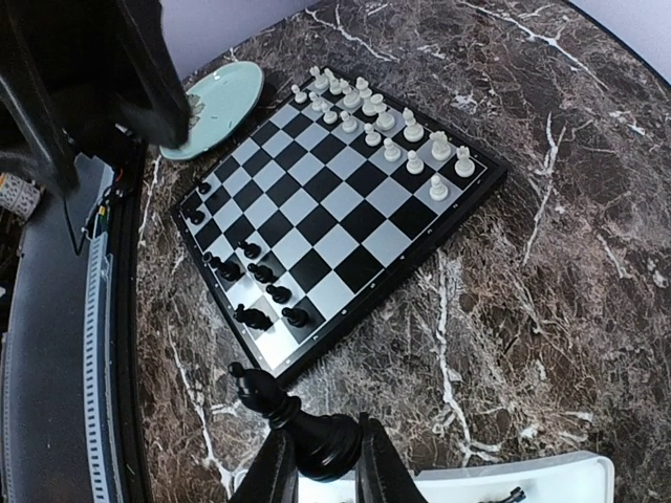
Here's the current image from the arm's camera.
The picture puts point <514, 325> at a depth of 248 millimetres.
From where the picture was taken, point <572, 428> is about 198 millimetres away.
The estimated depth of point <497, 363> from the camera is 242 millimetres.
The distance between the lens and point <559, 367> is 221 millimetres.
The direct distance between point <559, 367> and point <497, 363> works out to 50 millimetres.
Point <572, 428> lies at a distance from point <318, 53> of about 542 millimetres.
